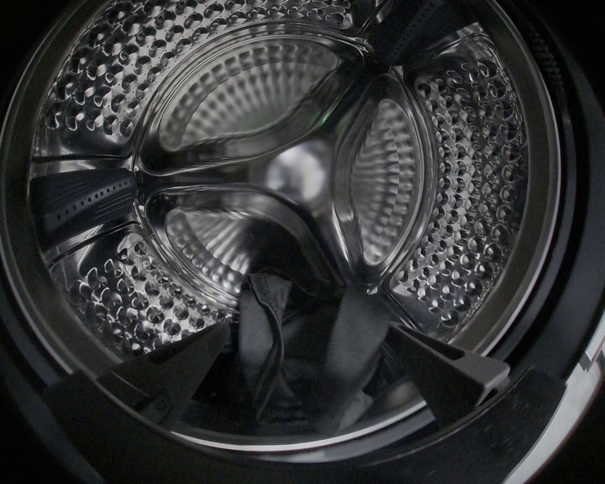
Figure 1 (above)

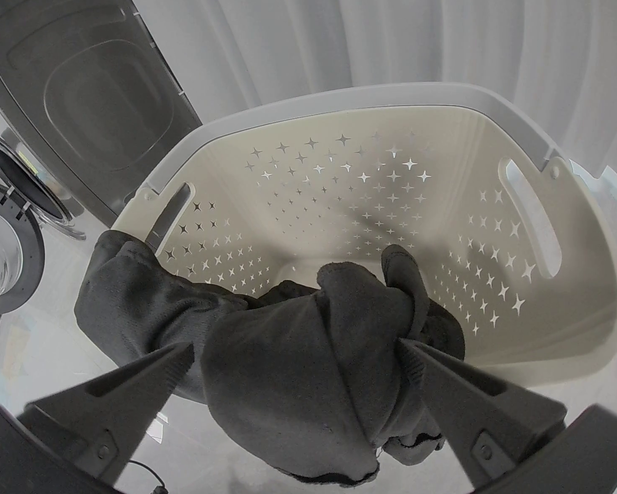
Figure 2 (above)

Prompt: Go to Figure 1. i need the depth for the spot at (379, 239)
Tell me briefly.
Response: 282 mm, roughly.

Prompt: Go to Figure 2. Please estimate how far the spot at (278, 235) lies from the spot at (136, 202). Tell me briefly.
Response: Looks like 275 mm.

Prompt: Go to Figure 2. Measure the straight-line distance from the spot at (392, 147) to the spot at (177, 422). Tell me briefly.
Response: Just about 661 mm.

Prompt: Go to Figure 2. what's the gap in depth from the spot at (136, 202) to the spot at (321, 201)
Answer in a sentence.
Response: The spot at (321, 201) is farther by 152 mm.

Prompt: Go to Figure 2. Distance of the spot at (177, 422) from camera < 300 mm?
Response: no

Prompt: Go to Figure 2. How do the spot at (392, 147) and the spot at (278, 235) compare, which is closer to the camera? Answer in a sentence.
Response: The closer one is the spot at (392, 147).

